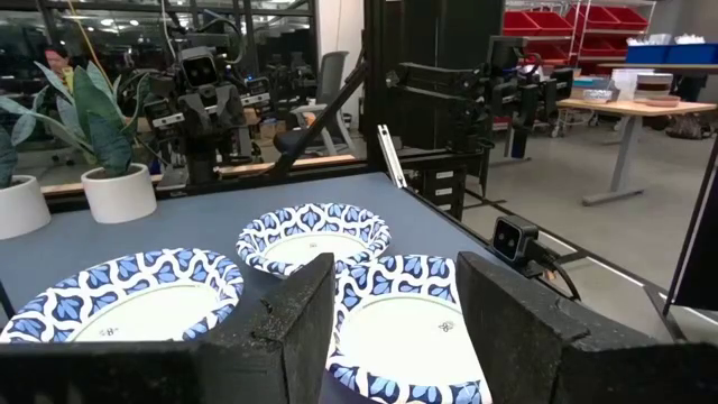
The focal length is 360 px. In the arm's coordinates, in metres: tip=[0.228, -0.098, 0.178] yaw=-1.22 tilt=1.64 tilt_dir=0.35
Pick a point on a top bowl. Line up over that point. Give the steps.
Top bowl: pixel (305, 230)
Where the gripper would land: below the picture
Offset right in the picture ≈ -0.097 m
Offset up in the picture ≈ 0.413 m
Picture right, in the arm's axes = (cos(yaw), sin(yaw)) = (cos(-1.22), sin(-1.22)) = (0.344, -0.939)
Picture up, in the arm's axes = (-sin(yaw), cos(yaw)) = (0.939, 0.344)
Move = offset right × picture right + offset up × picture up = -0.097 × (0.344, -0.939) + 0.413 × (0.939, 0.344) = (0.354, 0.233) m
Target = tip + move = (0.228, -0.098) + (0.354, 0.233) = (0.582, 0.135) m
Distance to move = √(0.354² + 0.233²) = 0.424 m
Lined up to begin with (within 0.02 m)? 0.424 ≥ 0.02, so no
